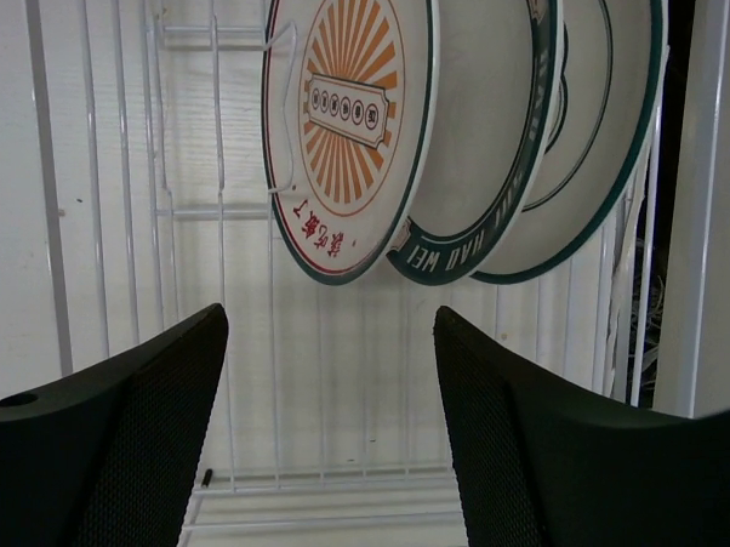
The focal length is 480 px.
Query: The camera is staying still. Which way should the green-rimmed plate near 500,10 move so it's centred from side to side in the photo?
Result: left
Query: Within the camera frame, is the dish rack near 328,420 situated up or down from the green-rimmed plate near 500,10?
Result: down
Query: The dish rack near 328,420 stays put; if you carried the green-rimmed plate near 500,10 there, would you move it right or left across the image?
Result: left
